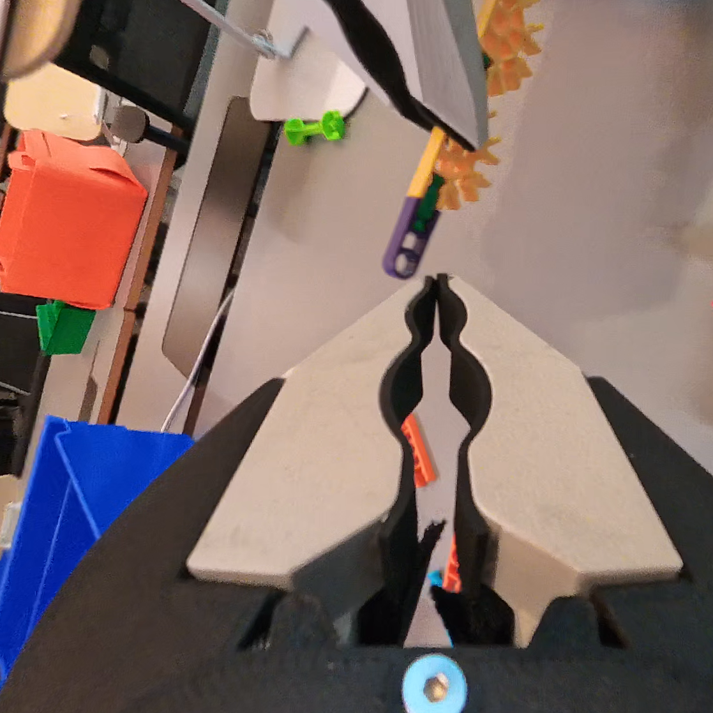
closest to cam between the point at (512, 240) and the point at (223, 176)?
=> The point at (512, 240)
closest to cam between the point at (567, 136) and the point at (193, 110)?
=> The point at (567, 136)
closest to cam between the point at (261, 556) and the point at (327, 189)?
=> The point at (261, 556)
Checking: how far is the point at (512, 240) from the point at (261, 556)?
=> 20.6 cm
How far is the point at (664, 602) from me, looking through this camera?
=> 5.6 cm
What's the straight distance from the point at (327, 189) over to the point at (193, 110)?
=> 121.1 cm
